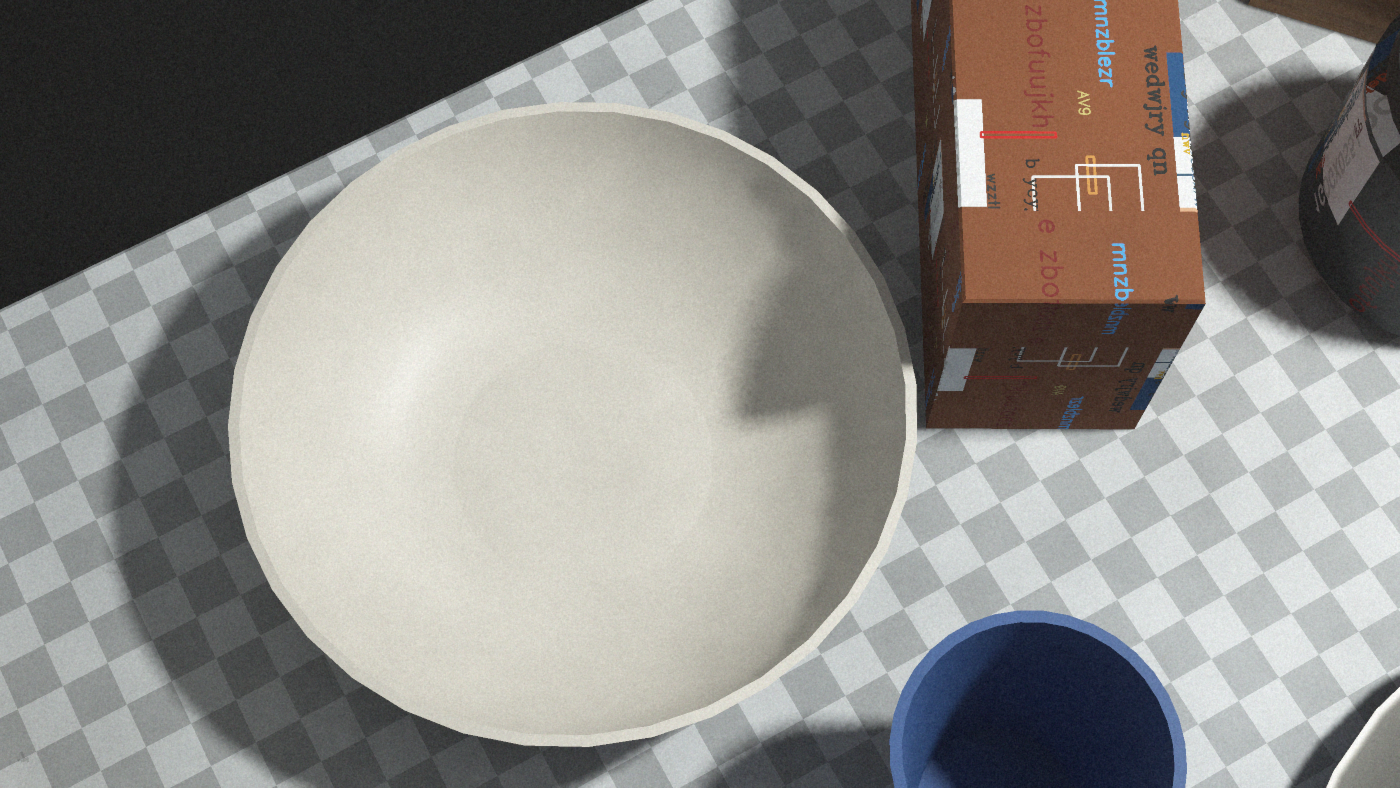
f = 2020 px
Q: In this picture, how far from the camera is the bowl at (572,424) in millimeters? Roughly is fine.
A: 597 mm
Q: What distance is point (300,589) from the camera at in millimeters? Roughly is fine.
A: 541 mm
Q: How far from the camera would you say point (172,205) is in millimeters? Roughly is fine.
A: 1637 mm
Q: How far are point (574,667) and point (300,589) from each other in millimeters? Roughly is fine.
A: 79 mm
